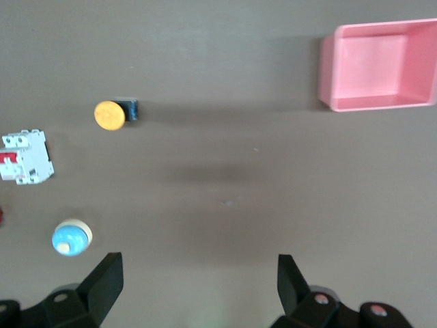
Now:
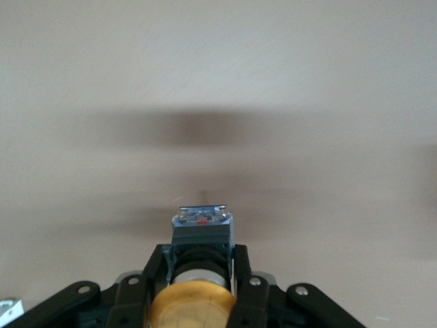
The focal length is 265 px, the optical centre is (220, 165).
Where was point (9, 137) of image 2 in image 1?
[32, 28]
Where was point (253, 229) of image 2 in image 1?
[171, 88]
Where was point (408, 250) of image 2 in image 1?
[260, 104]
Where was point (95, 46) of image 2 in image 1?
out of view
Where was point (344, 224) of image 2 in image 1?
[222, 86]
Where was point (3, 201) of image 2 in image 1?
[30, 68]
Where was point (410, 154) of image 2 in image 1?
[256, 44]
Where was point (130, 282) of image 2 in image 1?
on the gripper
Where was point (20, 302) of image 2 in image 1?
[42, 131]
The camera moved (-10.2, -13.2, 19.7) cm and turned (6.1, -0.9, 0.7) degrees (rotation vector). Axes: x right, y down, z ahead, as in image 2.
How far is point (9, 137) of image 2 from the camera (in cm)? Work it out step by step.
Match in image 1: (32, 28)
Lens distortion: small
Corrected for the turn = (32, 28) rotated by (-6.1, 0.9, -0.7) degrees = (45, 65)
Shift in y = 65 - 137 = -72 px
Pixels from centre = 65 - 165 = -100 px
Depth = (focal length * move down - pixels from centre * move ahead) / shift = (265 * (-13.2) - (-100) * 19.7) / (-72) = (-3498 - (-1970)) / (-72) = -1528 / (-72) = 21.2 cm
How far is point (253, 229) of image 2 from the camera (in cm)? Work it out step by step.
Match in image 1: (171, 88)
Lens distortion: small
Corrected for the turn = (171, 88) rotated by (-6.1, 0.9, -0.7) degrees = (176, 119)
Shift in y = 119 - 229 = -110 px
Pixels from centre = 119 - 165 = -46 px
Depth = (focal length * move down - pixels from centre * move ahead) / shift = (265 * (-13.2) - (-46) * 19.7) / (-110) = (-3498 - (-906.2)) / (-110) = -2591.8 / (-110) = 23.6 cm
